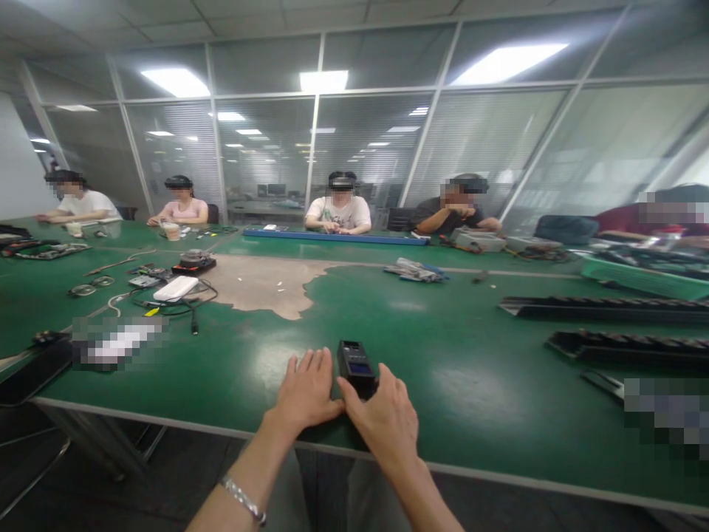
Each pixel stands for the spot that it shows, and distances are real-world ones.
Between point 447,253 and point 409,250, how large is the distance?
0.20 meters

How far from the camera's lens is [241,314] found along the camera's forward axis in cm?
55.7

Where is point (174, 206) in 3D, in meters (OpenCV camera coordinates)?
(-1.816, -0.835, 1.923)

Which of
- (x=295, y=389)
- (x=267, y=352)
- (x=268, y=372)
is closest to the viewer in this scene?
(x=295, y=389)

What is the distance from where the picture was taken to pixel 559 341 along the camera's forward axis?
74.9cm

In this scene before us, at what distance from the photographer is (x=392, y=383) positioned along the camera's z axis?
39.1cm

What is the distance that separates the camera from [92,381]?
0.28m

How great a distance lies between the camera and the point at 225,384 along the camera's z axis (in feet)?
1.18

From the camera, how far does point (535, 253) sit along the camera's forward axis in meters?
1.74

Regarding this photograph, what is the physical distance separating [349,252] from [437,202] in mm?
948

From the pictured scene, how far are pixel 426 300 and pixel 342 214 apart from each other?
1375 millimetres

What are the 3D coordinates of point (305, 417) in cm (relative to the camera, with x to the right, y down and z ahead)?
(-6.6, 27.4, 31.2)

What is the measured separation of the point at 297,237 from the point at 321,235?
15.3cm

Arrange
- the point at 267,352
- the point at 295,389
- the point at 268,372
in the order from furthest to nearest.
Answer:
the point at 267,352
the point at 268,372
the point at 295,389

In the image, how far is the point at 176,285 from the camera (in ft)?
1.91

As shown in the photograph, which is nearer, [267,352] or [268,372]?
[268,372]

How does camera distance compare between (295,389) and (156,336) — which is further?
(156,336)

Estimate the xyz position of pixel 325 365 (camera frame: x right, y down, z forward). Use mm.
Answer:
(-54, 239, 423)

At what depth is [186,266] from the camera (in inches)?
28.11

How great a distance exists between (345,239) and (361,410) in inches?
51.95

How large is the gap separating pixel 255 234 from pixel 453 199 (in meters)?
1.60

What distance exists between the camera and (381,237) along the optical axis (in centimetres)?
162.4
